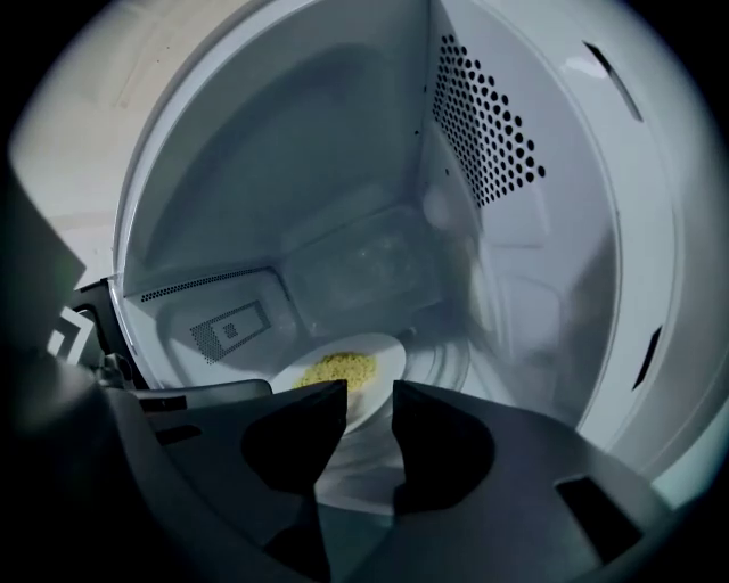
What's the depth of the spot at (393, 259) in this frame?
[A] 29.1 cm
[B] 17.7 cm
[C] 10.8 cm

[A] 29.1 cm

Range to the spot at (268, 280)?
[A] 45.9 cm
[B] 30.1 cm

[B] 30.1 cm

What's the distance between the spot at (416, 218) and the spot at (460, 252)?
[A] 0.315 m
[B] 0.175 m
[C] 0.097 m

[B] 0.175 m

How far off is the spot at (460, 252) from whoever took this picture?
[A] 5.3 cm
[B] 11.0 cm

[B] 11.0 cm

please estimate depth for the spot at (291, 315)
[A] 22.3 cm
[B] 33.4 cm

[B] 33.4 cm

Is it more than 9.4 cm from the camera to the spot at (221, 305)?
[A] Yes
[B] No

[A] Yes

